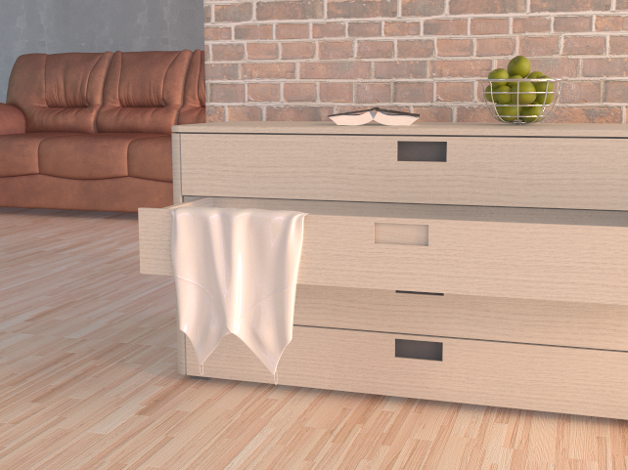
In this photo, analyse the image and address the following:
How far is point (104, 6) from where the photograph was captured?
6.50 m

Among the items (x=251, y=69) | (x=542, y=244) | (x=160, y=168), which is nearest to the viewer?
(x=542, y=244)

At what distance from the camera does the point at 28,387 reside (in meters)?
2.05

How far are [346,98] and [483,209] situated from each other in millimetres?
569

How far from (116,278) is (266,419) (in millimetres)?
1564

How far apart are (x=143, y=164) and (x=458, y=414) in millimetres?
3128

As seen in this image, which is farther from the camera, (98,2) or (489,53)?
(98,2)

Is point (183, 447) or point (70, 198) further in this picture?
point (70, 198)

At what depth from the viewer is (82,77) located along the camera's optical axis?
5.50 meters

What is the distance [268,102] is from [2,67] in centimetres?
512

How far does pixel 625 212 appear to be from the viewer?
6.11 ft

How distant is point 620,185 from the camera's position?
172cm

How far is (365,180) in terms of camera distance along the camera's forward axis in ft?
6.15

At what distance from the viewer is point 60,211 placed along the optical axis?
5145 mm

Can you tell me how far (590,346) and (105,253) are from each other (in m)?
2.48

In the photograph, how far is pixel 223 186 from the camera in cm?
197

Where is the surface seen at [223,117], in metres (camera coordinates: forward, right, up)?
(2.44, -0.25, 0.33)

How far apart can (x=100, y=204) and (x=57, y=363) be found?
2639 mm

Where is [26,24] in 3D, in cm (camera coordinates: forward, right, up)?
(672, -223, 164)

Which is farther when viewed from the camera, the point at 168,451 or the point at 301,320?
the point at 301,320

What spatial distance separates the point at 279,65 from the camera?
93.1 inches

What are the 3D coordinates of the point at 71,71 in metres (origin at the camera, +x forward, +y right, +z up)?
(5.53, -1.55, 1.04)

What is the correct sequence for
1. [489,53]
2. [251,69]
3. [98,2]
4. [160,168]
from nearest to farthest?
[489,53] < [251,69] < [160,168] < [98,2]
